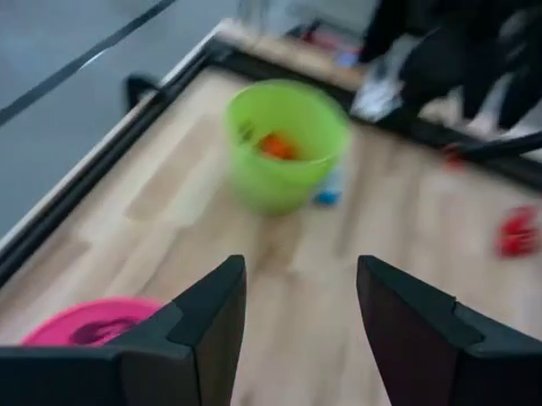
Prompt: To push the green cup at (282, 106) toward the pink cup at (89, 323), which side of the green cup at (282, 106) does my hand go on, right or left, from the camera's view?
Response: right

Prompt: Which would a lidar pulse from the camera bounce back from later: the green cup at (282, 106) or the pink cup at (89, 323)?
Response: the green cup

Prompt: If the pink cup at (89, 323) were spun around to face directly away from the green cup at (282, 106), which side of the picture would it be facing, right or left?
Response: left

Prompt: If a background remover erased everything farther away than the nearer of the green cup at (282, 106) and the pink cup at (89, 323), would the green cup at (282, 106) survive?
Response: no

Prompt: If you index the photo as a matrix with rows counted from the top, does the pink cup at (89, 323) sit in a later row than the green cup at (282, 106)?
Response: yes

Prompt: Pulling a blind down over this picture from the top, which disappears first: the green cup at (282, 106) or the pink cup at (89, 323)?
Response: the green cup

